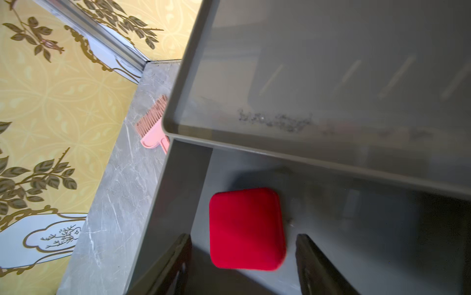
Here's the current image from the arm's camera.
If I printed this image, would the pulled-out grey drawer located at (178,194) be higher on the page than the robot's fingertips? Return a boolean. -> True
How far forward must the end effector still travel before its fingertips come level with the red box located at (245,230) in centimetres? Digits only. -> 1.6
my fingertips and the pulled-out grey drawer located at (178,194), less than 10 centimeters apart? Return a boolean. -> True
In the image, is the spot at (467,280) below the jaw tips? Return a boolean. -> True
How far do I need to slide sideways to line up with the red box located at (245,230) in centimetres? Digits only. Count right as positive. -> 0.3
